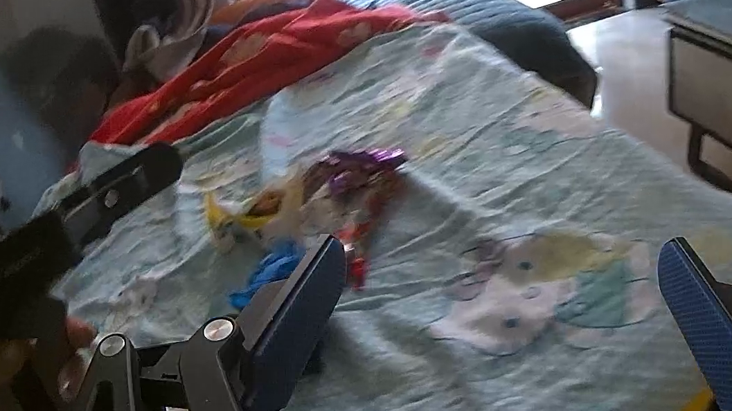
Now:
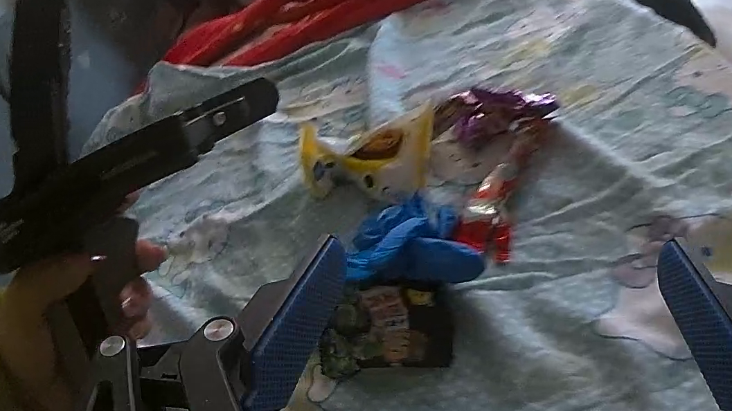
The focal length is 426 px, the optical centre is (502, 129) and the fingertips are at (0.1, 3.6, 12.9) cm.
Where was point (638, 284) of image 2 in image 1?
[467, 297]
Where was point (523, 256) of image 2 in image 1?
[375, 283]
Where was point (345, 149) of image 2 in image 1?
[240, 210]
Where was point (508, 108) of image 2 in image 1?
[363, 165]
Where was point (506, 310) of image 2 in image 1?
[360, 324]
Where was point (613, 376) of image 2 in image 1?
[443, 370]
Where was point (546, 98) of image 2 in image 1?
[394, 153]
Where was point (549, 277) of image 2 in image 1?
[394, 298]
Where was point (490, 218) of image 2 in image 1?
[349, 255]
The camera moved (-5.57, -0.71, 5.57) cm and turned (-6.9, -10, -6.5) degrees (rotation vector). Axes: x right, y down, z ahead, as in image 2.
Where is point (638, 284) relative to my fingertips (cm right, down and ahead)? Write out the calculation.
Match in image 1: (467, 297)
Lens distortion: too large to triangulate
Depth ≈ 19.4 cm
Right of the camera ≈ 6.7 cm
Down from the camera ≈ 7.7 cm
Offset = (right, down, depth) - fingertips = (6.7, 7.7, 19.4) - (0.1, 3.6, 12.9) = (6.6, 4.1, 6.5) cm
Would the fingertips close on that exact spot? no
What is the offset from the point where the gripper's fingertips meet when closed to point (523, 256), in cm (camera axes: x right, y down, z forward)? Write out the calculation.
Match in image 1: (375, 283)
Lens distortion: too large to triangulate
Depth ≈ 22.0 cm
Right of the camera ≈ 1.1 cm
Down from the camera ≈ 6.8 cm
Offset = (right, down, depth) - fingertips = (1.1, 6.8, 22.0) - (0.1, 3.6, 12.9) = (1.0, 3.2, 9.1) cm
Would the fingertips close on that exact spot? no
